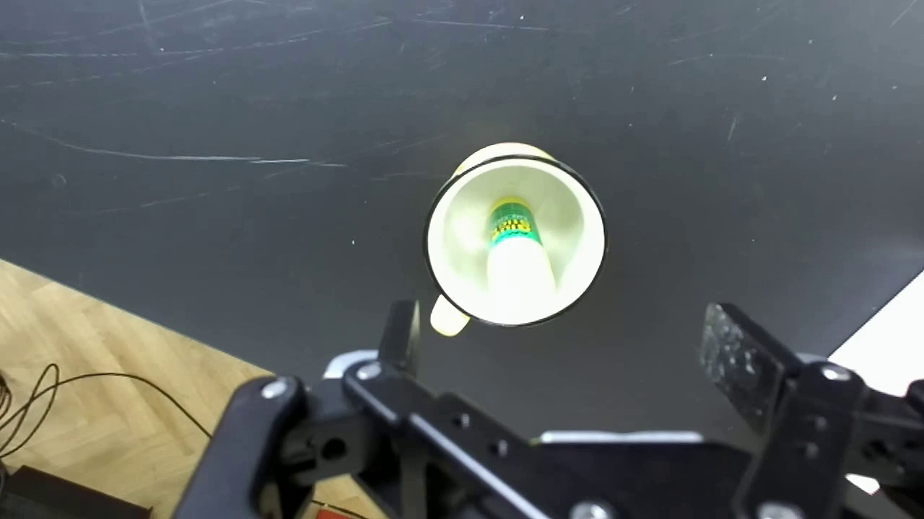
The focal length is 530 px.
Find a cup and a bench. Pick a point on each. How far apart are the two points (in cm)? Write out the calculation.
Cup: pixel (462, 246), depth ≈ 29.7 cm
Bench: pixel (253, 215), depth ≈ 36.7 cm
Gap across the image ≈ 14.7 cm
Depth gap = 36.7 - 29.7 = 7.0 cm
Distance = √(gap across the image² + depth gap²) = √(14.7² + 7.0²) = 16.3 cm
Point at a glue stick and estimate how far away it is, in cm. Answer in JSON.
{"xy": [519, 249], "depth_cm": 26.3}
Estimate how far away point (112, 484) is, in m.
1.425
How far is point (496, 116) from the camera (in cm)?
33.8
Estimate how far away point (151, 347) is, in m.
1.264
